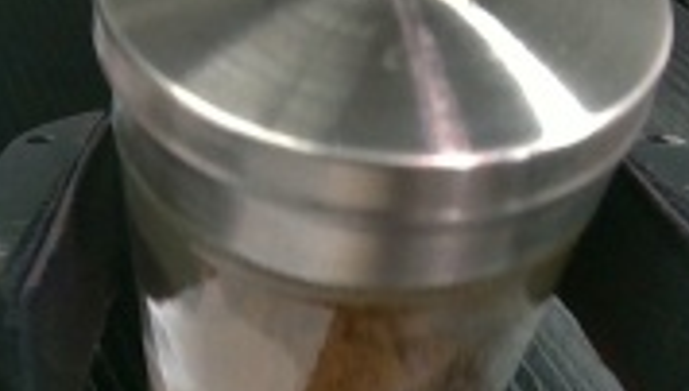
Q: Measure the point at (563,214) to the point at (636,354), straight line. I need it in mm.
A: About 31 mm.
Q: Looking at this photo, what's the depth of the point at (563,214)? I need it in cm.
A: About 6.2 cm.
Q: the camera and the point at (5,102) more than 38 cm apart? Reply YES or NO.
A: NO.
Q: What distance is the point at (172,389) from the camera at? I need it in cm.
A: About 8.4 cm.
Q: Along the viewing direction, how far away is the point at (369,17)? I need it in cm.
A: About 6.2 cm.
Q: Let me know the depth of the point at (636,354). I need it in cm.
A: About 8.7 cm.
